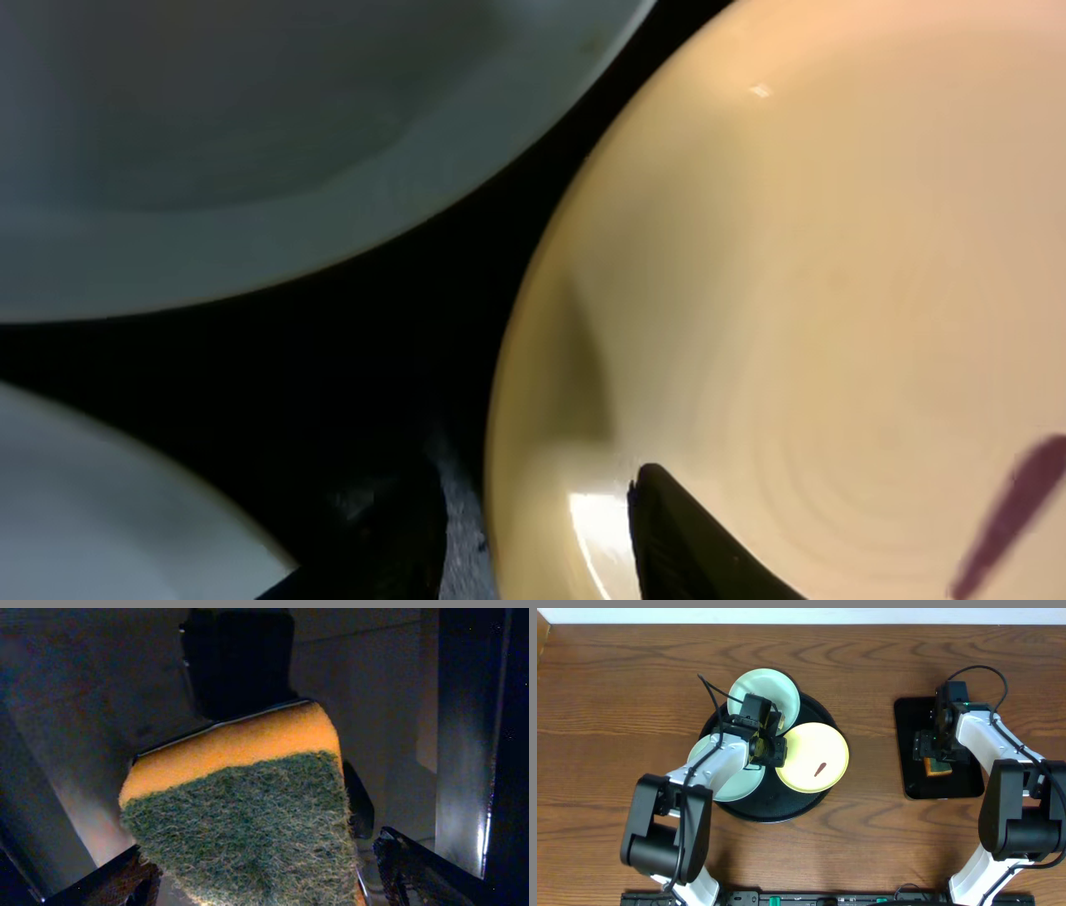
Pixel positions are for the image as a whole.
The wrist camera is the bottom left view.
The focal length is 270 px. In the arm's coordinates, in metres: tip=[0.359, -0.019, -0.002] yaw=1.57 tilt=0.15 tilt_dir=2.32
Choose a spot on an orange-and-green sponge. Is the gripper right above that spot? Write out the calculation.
Orange-and-green sponge: pixel (247, 806)
Where the gripper would land: (261, 854)
Gap right in the image ≈ -0.006 m
Gap up in the image ≈ 0.030 m
Image right, in the arm's axes = (cos(yaw), sin(yaw)) = (cos(1.57), sin(1.57)) = (0.001, 1.000)
Image up, in the arm's axes = (-sin(yaw), cos(yaw)) = (-1.000, 0.001)
Move = gap right × image right + gap up × image up = -0.006 × (0.001, 1.000) + 0.030 × (-1.000, 0.001) = (-0.030, -0.006) m
Goal = tip + move = (0.359, -0.019) + (-0.030, -0.006) = (0.329, -0.025) m
Length of the move = √((-0.030)² + (-0.006)²) = 0.031 m
Lined up (within 0.02 m)? 0.031 ≥ 0.02, so no
